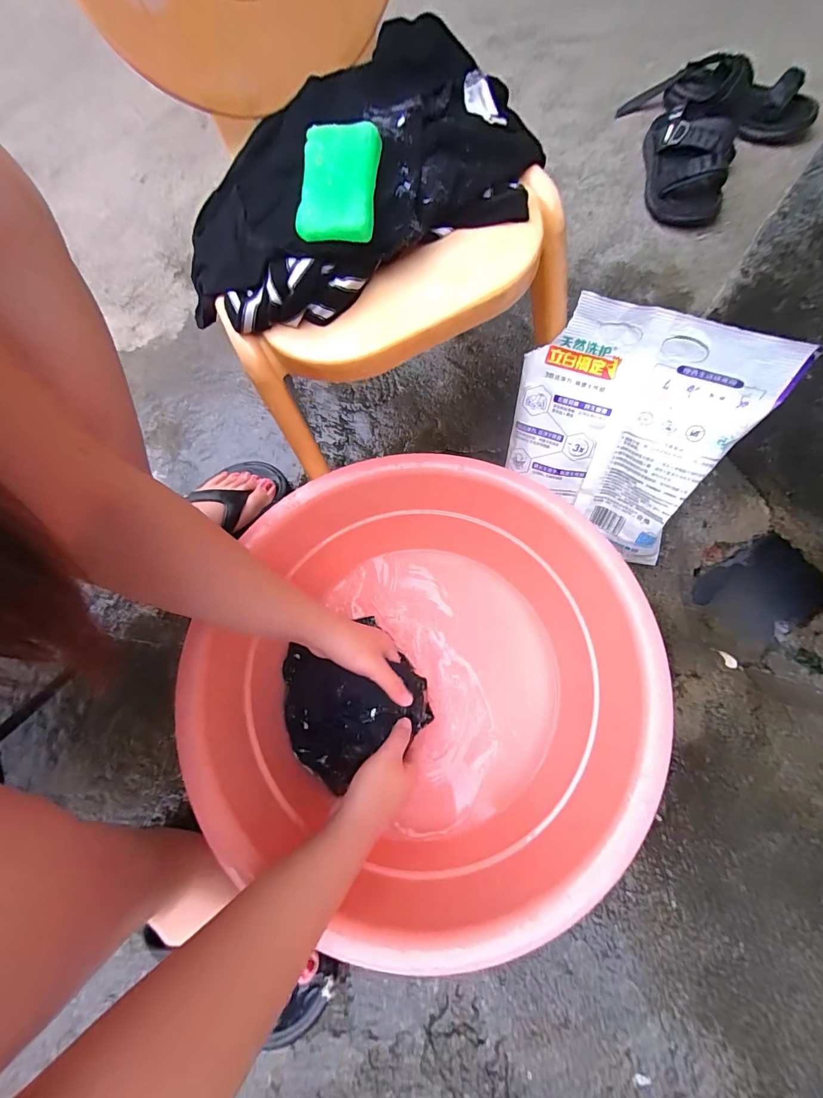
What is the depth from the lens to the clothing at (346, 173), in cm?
36.6
